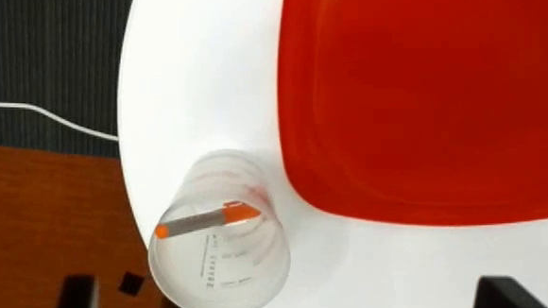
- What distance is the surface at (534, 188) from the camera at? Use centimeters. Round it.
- 54 centimetres
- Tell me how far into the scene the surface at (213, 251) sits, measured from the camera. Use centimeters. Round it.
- 52 centimetres
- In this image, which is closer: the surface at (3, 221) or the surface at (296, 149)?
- the surface at (296, 149)
